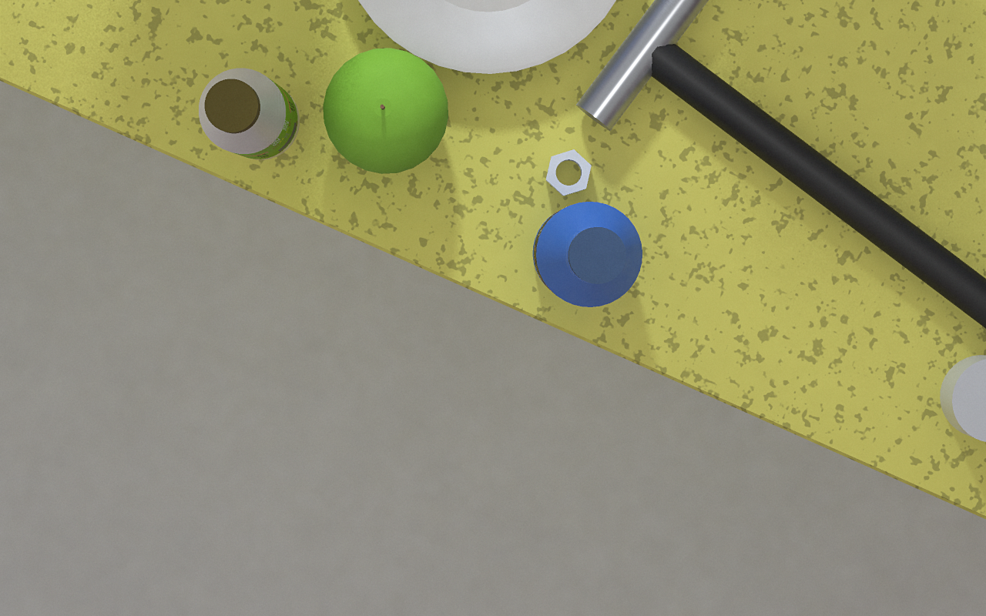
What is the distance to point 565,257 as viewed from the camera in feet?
3.851

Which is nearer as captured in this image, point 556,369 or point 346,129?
point 346,129

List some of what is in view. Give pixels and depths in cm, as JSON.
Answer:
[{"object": "bottle", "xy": [249, 114], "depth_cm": 120.3}]

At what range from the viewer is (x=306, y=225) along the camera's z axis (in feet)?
6.533

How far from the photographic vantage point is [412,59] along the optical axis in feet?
4.274

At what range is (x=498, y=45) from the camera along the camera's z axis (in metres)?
1.339

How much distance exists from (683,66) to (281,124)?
0.842 feet

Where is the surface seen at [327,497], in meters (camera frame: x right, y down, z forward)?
(-0.154, 0.177, 1.999)

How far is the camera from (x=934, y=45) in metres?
1.354

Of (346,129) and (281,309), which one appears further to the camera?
(281,309)

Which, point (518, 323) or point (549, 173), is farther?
point (518, 323)

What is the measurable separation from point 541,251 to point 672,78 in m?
0.182

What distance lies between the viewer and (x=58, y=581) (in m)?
2.002

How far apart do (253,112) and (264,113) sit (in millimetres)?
25

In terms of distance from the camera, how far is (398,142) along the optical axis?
129.1 cm

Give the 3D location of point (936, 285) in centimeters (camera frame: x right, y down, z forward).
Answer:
(27.6, -1.4, 133.8)

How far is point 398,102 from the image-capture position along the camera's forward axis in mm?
1285

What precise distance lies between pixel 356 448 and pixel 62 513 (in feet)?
0.918
